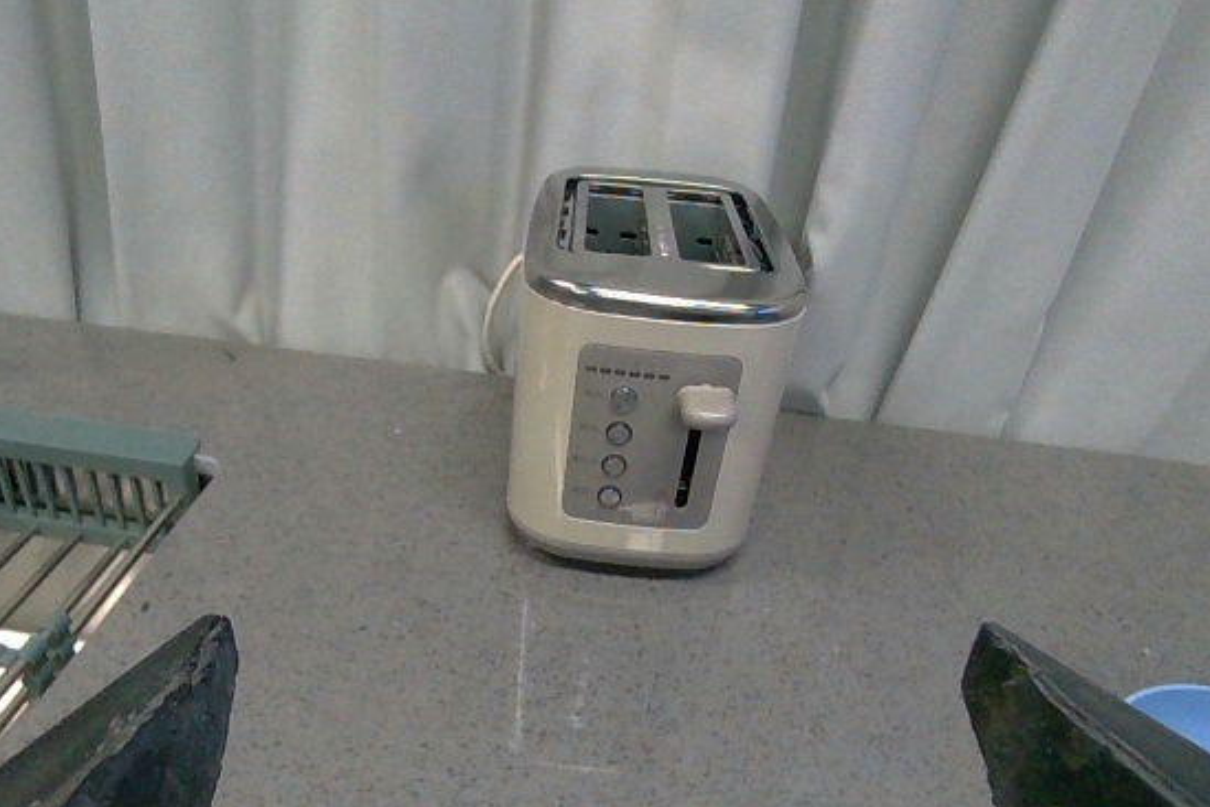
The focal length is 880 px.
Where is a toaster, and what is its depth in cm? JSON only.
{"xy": [660, 276], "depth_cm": 45.0}
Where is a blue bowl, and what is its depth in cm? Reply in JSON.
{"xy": [1184, 706], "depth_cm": 40.7}
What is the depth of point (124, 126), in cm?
67.9
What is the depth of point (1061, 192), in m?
0.592
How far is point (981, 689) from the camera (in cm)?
9.6
